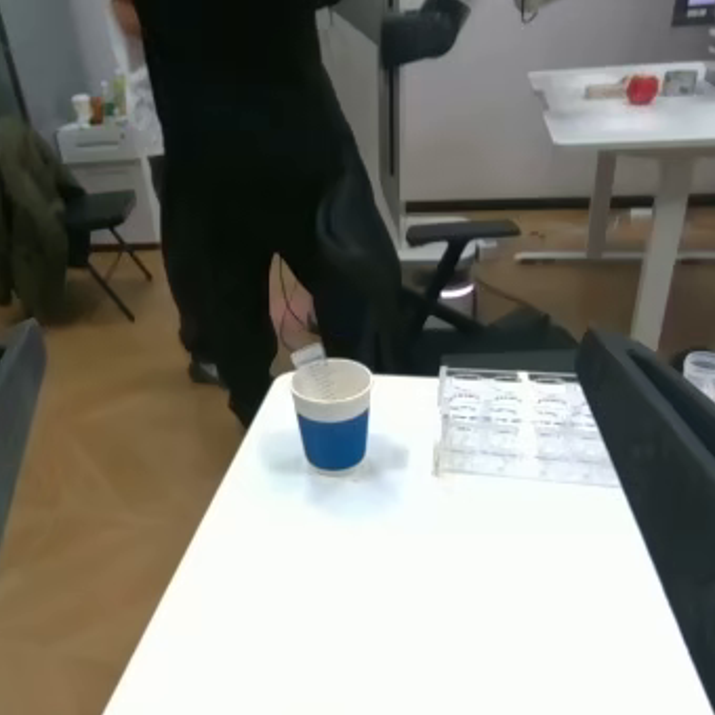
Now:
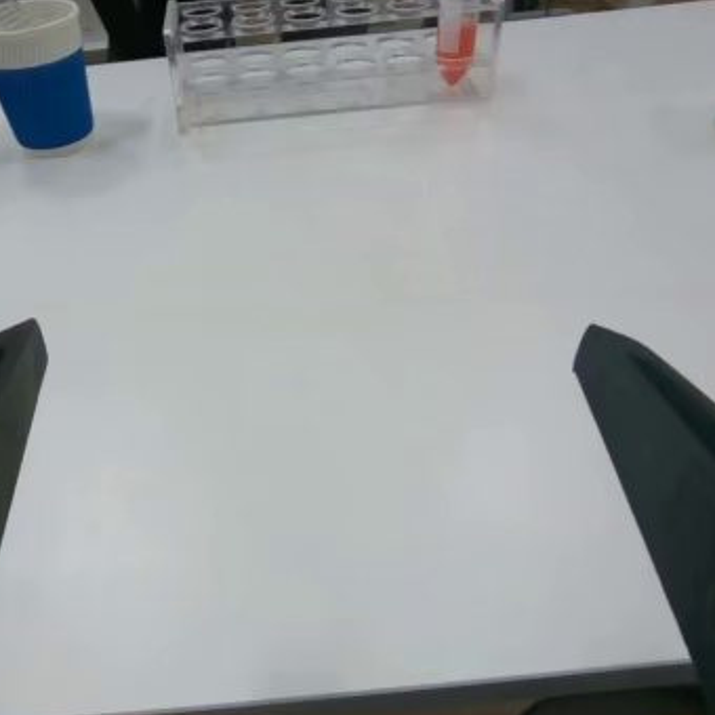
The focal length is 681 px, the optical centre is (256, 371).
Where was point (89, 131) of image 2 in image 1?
[361, 459]
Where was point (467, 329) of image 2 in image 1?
out of view
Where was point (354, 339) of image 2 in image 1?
out of view
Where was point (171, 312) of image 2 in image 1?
[410, 674]
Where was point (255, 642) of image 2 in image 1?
out of view
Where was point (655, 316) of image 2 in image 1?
out of view
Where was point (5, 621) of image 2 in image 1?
out of view
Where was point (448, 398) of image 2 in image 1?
out of view
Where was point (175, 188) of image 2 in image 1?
[424, 538]
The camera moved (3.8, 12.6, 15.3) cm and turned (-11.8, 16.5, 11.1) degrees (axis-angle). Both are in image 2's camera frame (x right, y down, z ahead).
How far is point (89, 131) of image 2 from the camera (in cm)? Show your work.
In image 1: (361, 459)
Lens distortion: small
With the camera's turn undone = (361, 459) rotated by (11.8, -16.5, -11.1) degrees = (165, 315)
Parallax in y = 315 − 131 = 184 px
Pixels from centre = 315 − 371 = -56 px
Depth = (focal length × move down − pixels from centre × move ahead) / parallax = (681 × 12.6 − (-56) × 15.3) / 184 = (8580.6 − (-856.8)) / 184 = 9437.4 / 184 = 51.3 cm
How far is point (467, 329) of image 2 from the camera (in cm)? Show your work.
In image 1: out of view, so can't triangulate
Depth ≈ 32.5 cm
